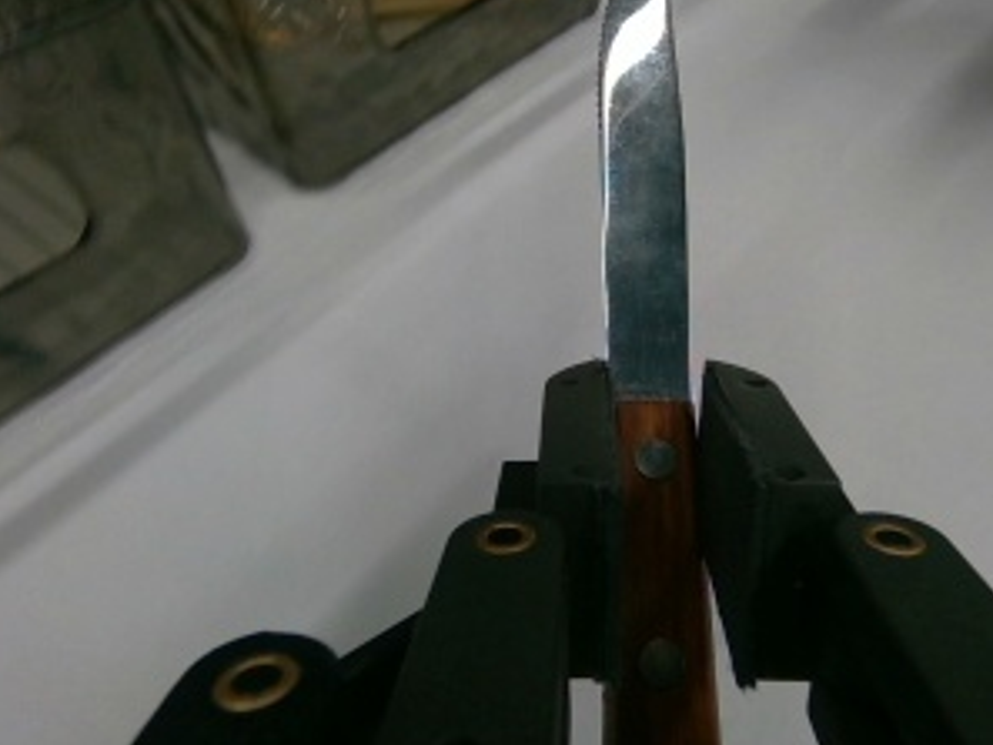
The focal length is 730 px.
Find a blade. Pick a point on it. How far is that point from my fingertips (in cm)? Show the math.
Where the fingertips would meet: at (653, 425), depth: about 11.4 cm
Blade: at (643, 152), depth: about 10.4 cm
Forward = object depth - fingertip depth = 10.4 - 11.4 = -1.0 cm
Right of the fingertips: about -0.2 cm
Down from the fingertips: about -4.0 cm
Total distance = sqrt(forward^2 + right^2 + down^2) = sqrt((-1.0)^2 + (-0.2)^2 + (-4.0)^2) = 4.1 cm
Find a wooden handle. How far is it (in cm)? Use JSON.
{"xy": [663, 719], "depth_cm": 7.9}
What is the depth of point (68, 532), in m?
0.161
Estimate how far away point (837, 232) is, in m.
0.228
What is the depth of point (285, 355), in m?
0.190
